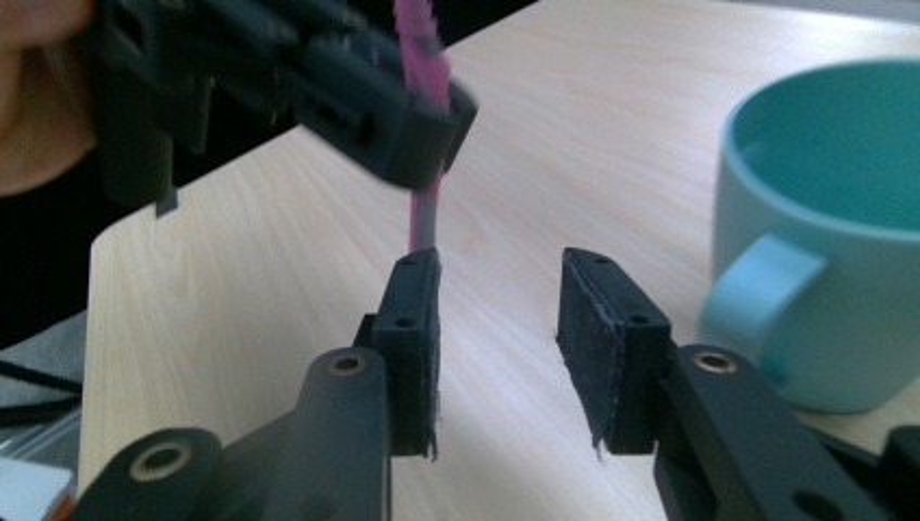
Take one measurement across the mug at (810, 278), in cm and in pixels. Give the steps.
Actual span ≈ 12.1 cm
Edge pixels: (810, 70), (810, 407)
Span in the image = 407 - 70 = 337 px
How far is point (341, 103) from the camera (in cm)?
11.2
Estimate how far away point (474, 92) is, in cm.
43.7
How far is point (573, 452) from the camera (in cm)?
19.1
